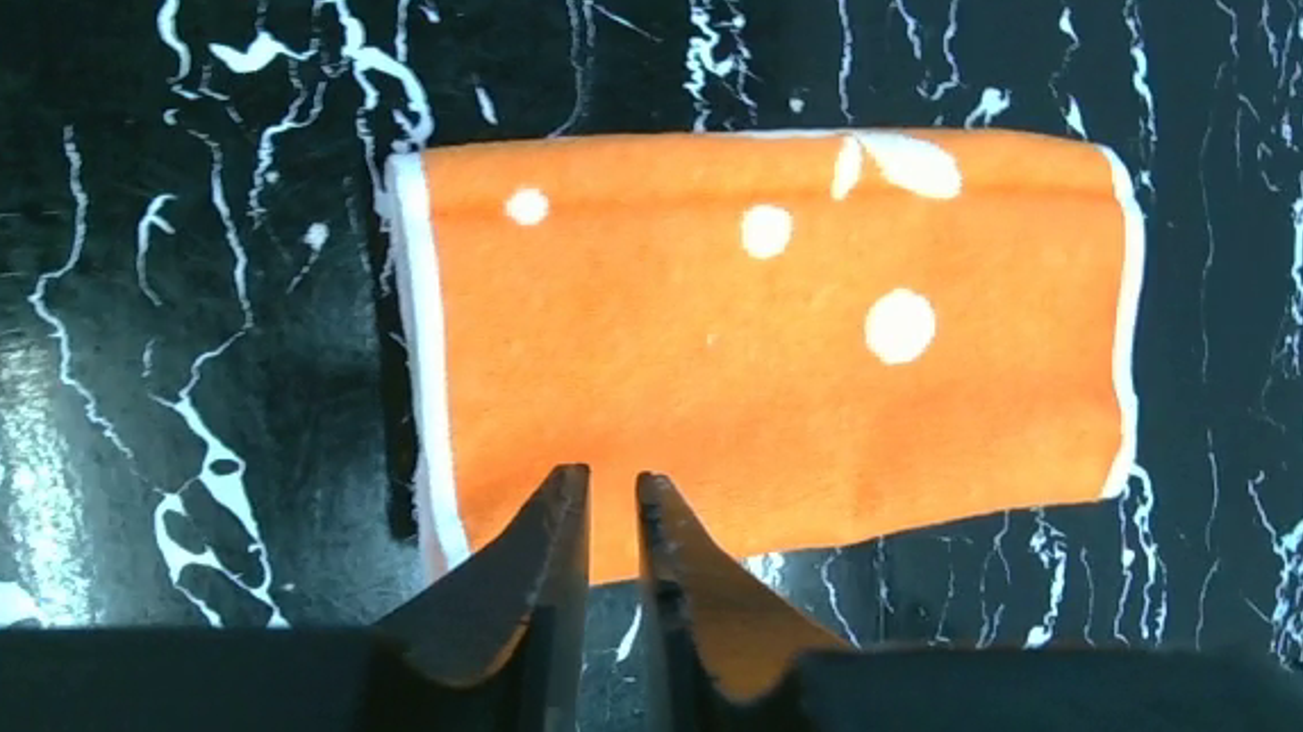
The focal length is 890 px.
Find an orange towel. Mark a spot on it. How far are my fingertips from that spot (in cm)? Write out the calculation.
Where the fingertips would meet: at (612, 494), depth ≈ 14.9 cm
Orange towel: at (856, 335), depth ≈ 28.4 cm
Ahead = object depth - fingertip depth = 28.4 - 14.9 = 13.5 cm
Right of the fingertips ≈ 7.6 cm
Down from the fingertips ≈ -3.3 cm
Distance = √(ahead² + right² + down²) = √(13.5² + 7.6² + (-3.3)²) = 15.8 cm
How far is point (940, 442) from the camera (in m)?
0.298
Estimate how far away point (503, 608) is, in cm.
8.6
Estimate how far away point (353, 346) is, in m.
0.242
